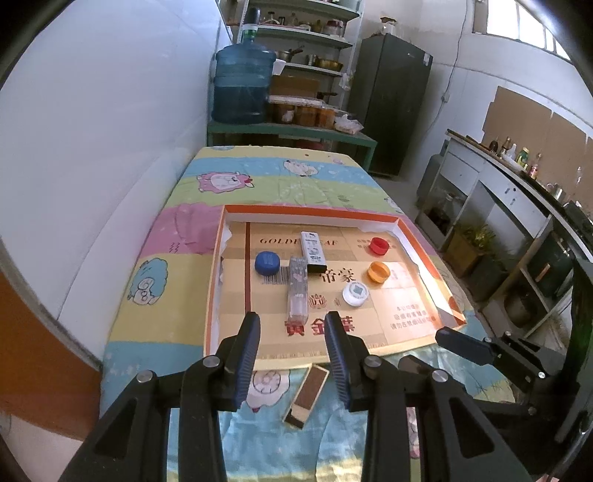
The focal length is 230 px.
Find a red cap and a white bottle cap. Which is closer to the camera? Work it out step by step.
Red cap: pixel (380, 246), depth ~ 32.7 cm
White bottle cap: pixel (355, 293), depth ~ 25.1 cm
Comparison: 25.1 < 32.7
Closer: white bottle cap
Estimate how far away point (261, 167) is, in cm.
51.4
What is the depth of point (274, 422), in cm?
15.5
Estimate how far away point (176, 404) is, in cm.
6.3
